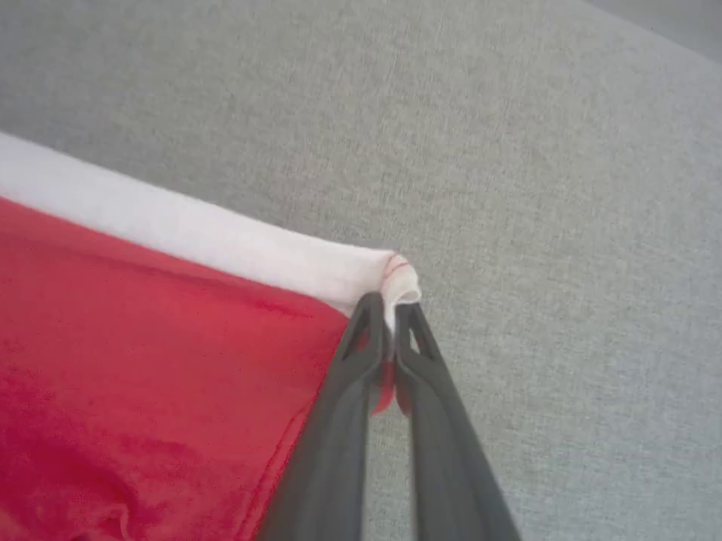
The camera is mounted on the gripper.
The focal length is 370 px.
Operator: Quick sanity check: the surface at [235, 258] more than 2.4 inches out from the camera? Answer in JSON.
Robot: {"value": true}
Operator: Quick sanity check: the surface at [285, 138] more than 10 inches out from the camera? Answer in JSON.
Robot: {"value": false}
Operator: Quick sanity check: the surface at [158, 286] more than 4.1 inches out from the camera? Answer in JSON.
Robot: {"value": true}
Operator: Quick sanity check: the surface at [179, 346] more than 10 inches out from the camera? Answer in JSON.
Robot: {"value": false}
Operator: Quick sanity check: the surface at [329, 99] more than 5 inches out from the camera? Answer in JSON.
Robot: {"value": true}
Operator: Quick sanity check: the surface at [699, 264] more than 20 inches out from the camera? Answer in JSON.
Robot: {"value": false}
